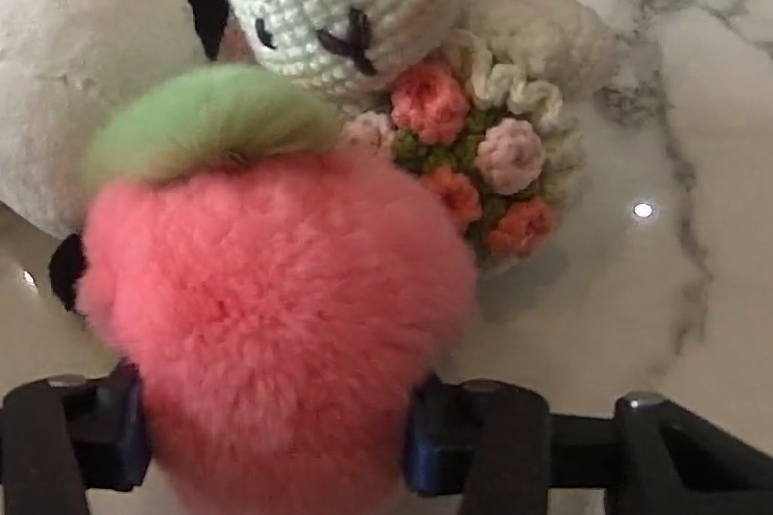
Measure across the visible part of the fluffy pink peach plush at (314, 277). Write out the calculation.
Real span ≈ 5.3 cm
Endpoints: (136, 368), (446, 211)
Apparent span = √((446 − 136)² + (368 − 211)²) = 347 px
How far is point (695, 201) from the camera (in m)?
0.205
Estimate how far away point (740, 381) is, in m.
0.164
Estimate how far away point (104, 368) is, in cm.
19.0
